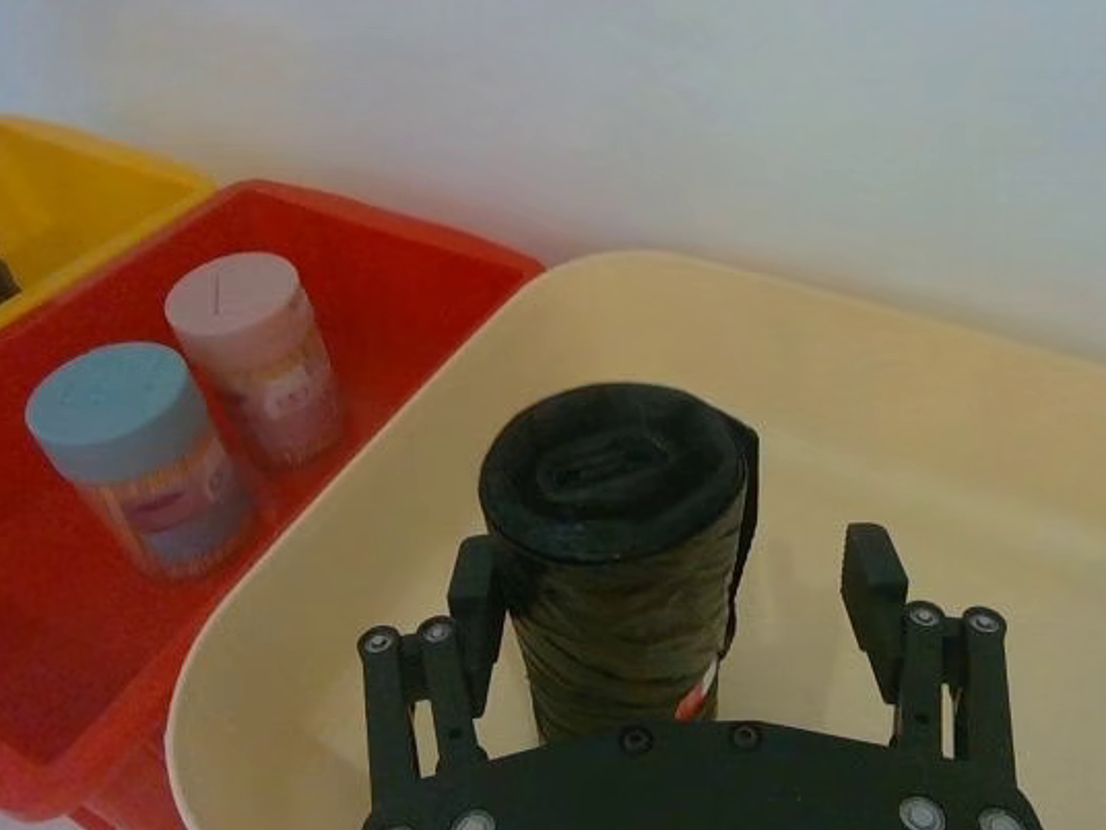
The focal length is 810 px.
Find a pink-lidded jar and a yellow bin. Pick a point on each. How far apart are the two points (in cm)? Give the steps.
Pink-lidded jar: pixel (238, 310), depth ≈ 29.5 cm
Yellow bin: pixel (69, 197), depth ≈ 44.2 cm
Gap in the image plane ≈ 18.3 cm
Depth gap = 44.2 - 29.5 = 14.7 cm
Straight-line distance = sqrt(gap in the image plane^2 + depth gap^2) = sqrt(18.3^2 + 14.7^2) = 23.5 cm
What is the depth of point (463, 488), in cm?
30.8
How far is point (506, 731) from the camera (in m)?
0.260
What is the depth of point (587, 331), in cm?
34.5
